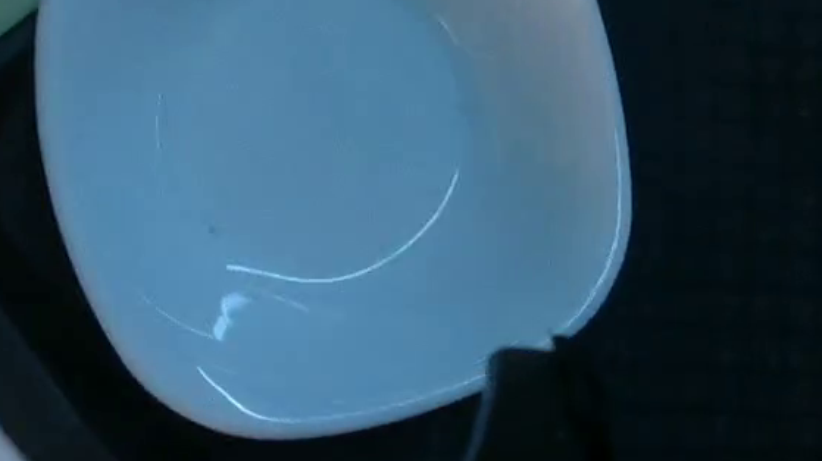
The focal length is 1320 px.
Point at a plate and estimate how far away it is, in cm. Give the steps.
Pixel: (334, 116)
Edge pixels: (51, 196), (609, 52)
Apparent span = sqrt((609 - 51)^2 + (196 - 52)^2) = 576 px
Real span ≈ 12.8 cm
Distance = focal length * real span / apparent span = 1320 * 12.8 / 576 = 29.3 cm
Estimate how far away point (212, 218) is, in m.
0.295
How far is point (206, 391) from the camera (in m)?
0.269
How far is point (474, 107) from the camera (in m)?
0.317
